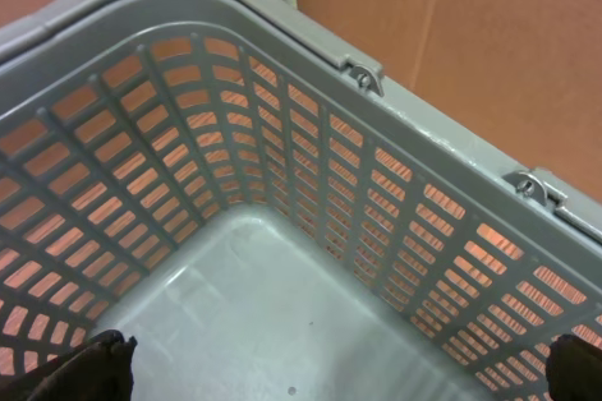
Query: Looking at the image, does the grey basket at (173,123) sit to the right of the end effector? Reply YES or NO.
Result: NO
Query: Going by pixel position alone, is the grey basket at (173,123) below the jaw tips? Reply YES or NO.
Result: NO.
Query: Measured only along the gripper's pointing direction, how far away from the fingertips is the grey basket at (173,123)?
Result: 23.2 centimetres or so.
